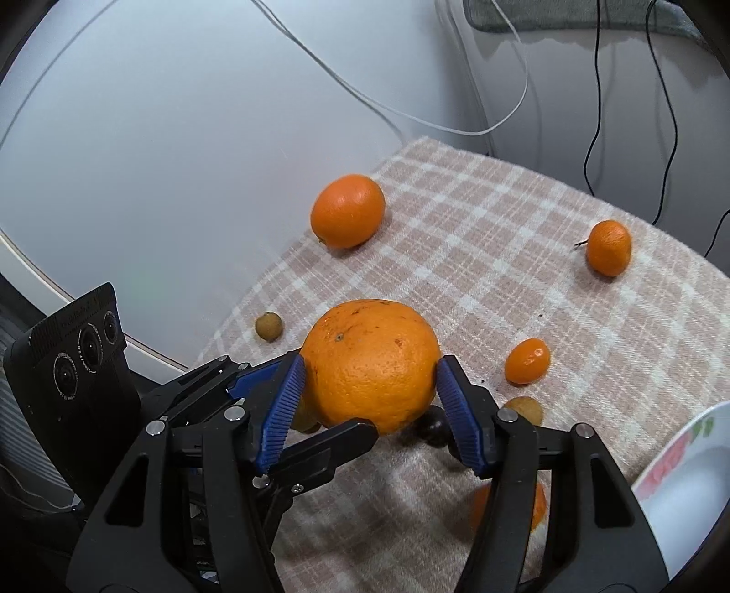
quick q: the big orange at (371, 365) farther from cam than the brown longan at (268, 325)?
No
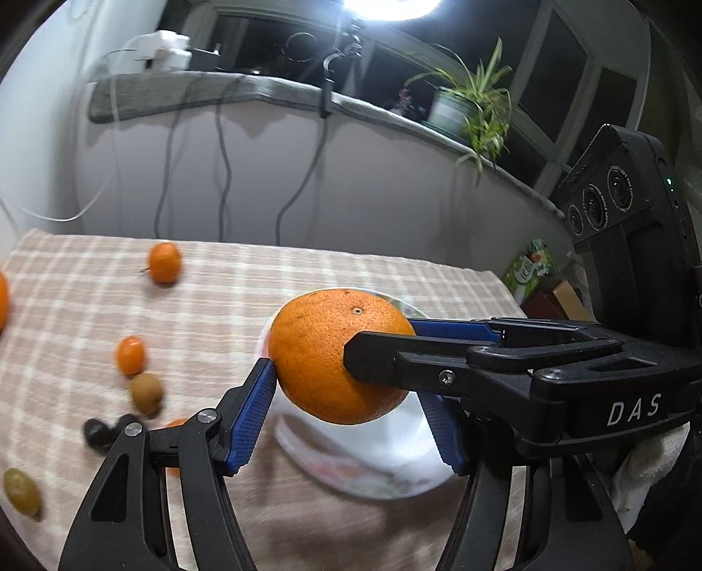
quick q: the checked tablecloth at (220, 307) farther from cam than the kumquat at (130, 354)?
Yes
